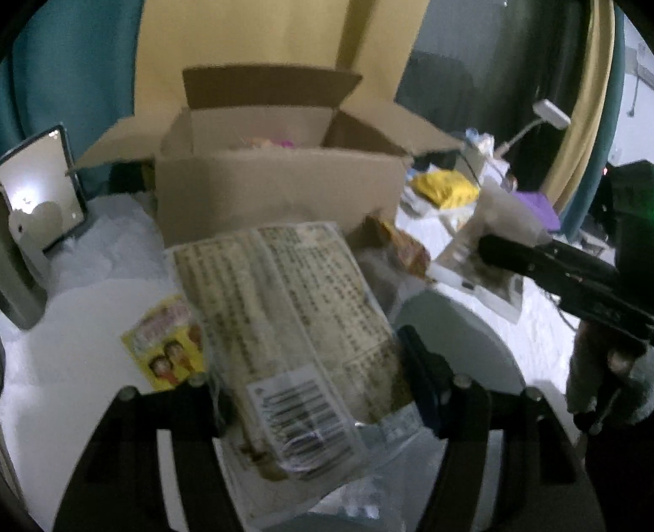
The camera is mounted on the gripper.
Guess how far the spot at pixel column 355, row 129 is from the lens. (in cm) Round it.
around 37 cm
Guess how far the spot at pixel column 409, row 207 is from the lens. (in cm) Round it.
around 43 cm
Guess how far the spot at pixel column 254, row 397 is from the lens. (in cm) Round it.
around 8 cm
